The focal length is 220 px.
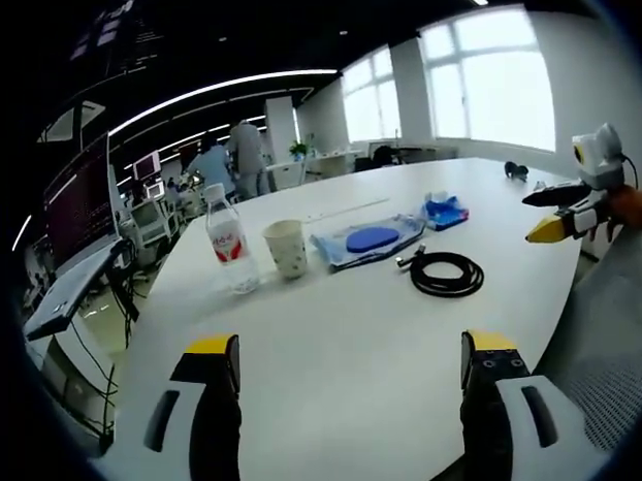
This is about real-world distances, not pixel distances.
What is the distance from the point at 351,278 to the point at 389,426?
0.743 feet

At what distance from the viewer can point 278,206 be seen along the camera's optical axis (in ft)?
2.674

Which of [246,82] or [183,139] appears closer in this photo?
[246,82]

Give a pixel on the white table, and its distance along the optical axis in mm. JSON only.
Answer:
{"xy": [344, 340], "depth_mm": 225}

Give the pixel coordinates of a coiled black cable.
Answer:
[445,274]

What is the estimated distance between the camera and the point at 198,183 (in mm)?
2364

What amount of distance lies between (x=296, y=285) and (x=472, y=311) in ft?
0.837

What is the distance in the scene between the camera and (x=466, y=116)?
1.860 m

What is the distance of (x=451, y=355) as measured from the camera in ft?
0.551

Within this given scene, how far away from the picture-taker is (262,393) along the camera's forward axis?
174mm

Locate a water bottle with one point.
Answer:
(228, 242)

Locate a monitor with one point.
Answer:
(79, 200)

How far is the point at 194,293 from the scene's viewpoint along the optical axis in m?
0.366

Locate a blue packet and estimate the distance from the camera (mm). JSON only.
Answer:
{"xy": [444, 210], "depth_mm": 458}

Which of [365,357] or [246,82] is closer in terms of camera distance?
[365,357]

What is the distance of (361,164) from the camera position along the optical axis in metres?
2.812

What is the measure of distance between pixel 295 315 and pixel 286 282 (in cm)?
8.3

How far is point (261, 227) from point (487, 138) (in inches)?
100.32

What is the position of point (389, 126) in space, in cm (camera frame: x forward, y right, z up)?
(321.2, 111.7, 194.2)

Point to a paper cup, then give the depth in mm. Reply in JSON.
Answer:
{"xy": [287, 247], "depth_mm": 326}

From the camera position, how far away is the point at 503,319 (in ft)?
0.585

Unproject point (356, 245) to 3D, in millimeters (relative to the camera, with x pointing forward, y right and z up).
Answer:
(396, 65, -8)

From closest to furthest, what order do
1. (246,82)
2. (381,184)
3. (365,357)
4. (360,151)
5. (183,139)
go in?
1. (365,357)
2. (381,184)
3. (360,151)
4. (246,82)
5. (183,139)
